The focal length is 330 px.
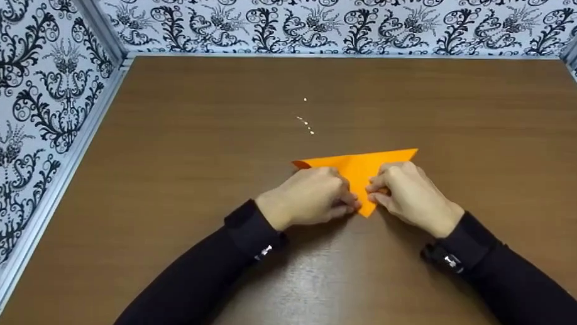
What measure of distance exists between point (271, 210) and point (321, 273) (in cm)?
14.8

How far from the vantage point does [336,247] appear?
1.837 feet

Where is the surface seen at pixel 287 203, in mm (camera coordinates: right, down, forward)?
(-1, 59, 486)

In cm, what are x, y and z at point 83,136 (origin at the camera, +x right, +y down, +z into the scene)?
(-46.7, -6.0, 78.6)

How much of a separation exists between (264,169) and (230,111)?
17.0 centimetres

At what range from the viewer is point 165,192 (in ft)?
2.24

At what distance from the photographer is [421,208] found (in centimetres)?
48.5

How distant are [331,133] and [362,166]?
105 mm

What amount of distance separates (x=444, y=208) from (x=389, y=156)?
0.19m

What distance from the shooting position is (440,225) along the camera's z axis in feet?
1.52

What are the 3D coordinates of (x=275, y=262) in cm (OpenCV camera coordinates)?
(-2.0, 16.0, 54.7)

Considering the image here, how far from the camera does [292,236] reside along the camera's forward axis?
0.56m

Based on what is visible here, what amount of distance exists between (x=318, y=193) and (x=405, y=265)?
0.19 meters

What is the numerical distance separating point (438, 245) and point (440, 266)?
0.05 m

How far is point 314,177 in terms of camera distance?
1.688ft

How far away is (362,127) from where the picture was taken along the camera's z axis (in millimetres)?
697

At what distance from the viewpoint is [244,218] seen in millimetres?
481

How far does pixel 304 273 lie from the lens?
1.782 feet
